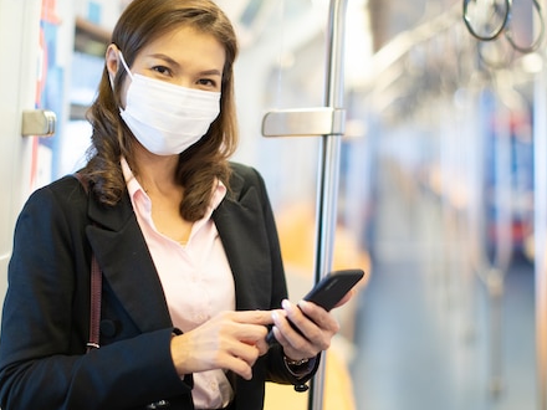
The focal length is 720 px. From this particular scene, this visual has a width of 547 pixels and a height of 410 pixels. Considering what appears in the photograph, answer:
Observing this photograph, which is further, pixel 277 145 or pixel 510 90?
pixel 510 90

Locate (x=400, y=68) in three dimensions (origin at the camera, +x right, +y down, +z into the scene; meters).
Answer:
(1.84, -1.97, 10.39)

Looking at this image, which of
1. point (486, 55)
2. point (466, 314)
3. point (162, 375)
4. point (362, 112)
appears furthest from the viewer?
point (362, 112)

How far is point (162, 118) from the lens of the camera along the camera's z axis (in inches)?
49.1

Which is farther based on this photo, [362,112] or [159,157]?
[362,112]

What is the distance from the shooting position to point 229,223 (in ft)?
4.36

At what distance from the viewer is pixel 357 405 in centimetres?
430

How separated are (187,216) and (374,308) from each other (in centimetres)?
596

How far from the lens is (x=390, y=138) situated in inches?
981

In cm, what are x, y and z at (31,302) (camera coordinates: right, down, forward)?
(-37, 15, 111)

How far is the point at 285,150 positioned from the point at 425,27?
192 centimetres

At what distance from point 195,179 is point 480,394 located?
12.5 ft

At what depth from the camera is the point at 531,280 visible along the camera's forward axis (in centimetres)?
901

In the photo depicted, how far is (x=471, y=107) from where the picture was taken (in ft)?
19.8

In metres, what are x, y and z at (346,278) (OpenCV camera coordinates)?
(0.11, 0.11, 1.11)

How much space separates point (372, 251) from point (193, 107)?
987cm

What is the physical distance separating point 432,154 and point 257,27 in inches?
513

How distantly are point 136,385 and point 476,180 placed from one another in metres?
5.25

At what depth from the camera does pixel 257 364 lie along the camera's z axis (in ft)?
4.29

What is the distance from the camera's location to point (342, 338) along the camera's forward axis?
17.8 ft

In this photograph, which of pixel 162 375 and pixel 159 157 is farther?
pixel 159 157

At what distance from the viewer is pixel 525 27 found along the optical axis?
5422 millimetres

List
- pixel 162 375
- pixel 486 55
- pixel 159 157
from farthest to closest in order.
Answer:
pixel 486 55, pixel 159 157, pixel 162 375
